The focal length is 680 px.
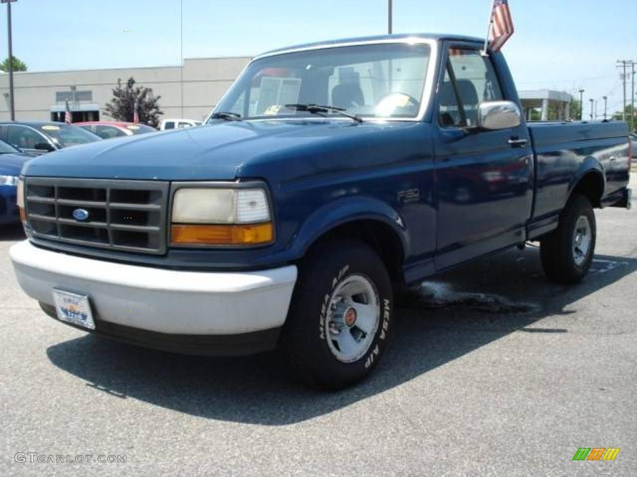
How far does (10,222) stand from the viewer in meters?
8.62

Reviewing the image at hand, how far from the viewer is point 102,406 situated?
136 inches

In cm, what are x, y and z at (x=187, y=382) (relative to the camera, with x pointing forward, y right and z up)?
(379, -73, -80)

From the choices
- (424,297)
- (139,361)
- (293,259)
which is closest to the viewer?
(293,259)

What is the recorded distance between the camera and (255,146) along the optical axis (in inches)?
132

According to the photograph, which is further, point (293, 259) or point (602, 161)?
point (602, 161)

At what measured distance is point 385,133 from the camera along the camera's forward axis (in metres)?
3.86

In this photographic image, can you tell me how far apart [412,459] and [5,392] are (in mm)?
2204

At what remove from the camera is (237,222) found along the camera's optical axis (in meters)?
3.11

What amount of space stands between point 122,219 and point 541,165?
3343mm

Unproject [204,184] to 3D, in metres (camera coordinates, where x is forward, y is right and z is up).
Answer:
(3.12, -0.52, 0.25)

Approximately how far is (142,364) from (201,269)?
3.93ft

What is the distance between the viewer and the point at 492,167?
15.3 ft

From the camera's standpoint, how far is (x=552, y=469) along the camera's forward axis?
2805 mm

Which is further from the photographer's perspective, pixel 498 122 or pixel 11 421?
pixel 498 122

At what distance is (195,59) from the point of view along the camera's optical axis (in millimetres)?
47031

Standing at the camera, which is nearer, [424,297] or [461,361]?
[461,361]

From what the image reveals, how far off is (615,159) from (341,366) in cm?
431

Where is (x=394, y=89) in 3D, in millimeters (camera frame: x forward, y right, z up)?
(4344, 482, 953)

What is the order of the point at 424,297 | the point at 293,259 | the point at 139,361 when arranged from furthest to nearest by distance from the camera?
the point at 424,297
the point at 139,361
the point at 293,259

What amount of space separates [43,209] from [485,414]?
8.59 ft

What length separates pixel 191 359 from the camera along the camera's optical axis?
4152mm

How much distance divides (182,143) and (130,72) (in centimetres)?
4871
